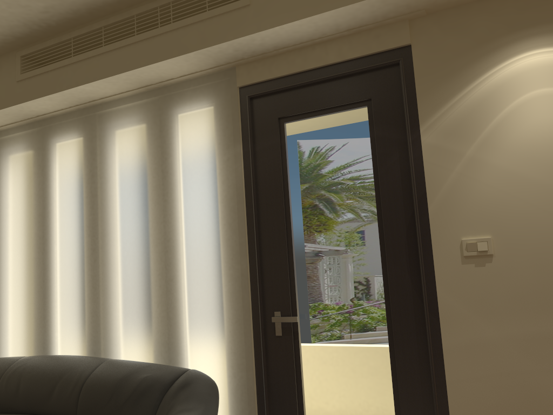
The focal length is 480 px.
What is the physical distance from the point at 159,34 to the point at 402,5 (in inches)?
53.5

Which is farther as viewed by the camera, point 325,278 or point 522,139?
point 325,278

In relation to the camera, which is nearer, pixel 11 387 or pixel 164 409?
pixel 164 409

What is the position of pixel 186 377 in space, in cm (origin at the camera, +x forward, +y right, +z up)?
(254, -48, -90)

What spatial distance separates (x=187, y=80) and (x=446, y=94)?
1.56m

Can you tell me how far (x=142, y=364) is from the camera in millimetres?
2687

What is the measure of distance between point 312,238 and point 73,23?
203 centimetres

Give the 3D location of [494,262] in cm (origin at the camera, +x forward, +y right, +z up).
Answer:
(219, 99, -25)

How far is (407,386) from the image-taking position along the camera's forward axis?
7.64ft

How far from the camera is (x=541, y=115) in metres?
2.15

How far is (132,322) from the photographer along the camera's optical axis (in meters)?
3.04

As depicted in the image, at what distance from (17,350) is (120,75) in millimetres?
2140

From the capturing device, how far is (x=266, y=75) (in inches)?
109

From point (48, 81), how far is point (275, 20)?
166cm

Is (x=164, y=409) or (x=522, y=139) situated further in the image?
(x=164, y=409)

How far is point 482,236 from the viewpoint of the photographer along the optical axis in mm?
2216

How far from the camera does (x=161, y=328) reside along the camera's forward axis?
116 inches

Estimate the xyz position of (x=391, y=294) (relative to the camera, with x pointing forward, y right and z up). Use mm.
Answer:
(2398, 575, -434)

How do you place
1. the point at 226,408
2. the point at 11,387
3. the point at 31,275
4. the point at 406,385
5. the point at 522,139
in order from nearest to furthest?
the point at 522,139
the point at 406,385
the point at 226,408
the point at 11,387
the point at 31,275

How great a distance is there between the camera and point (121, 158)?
3.20 meters

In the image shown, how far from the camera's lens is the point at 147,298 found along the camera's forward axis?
301cm

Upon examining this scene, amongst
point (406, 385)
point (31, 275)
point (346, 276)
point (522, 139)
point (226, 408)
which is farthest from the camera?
point (31, 275)

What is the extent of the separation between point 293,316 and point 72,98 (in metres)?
2.07
